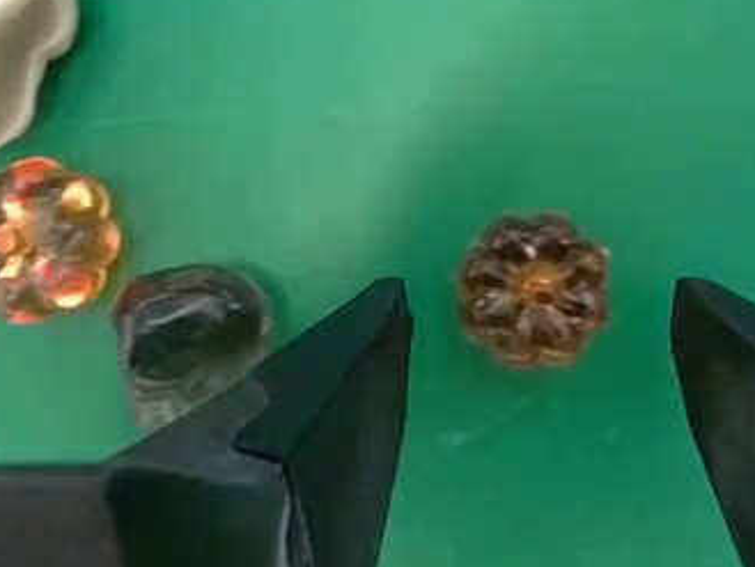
Shove the orange pumpkin located at (33, 235) away from the reddish-brown pumpkin trinket located at (535, 288): does it go right or left in this picture? Answer in JSON.
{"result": "left"}

A stop to keep the dark trinket located at (193, 329) from being shoved away by the gripper should go on which side of the dark trinket located at (193, 329), left or right, in the camera's view? Answer in JSON.
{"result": "left"}

Suppose a tracker confused the two and placed the reddish-brown pumpkin trinket located at (535, 288) at the dark trinket located at (193, 329)'s location. In the image, is its error toward the right or left? Answer in JSON.
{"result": "left"}

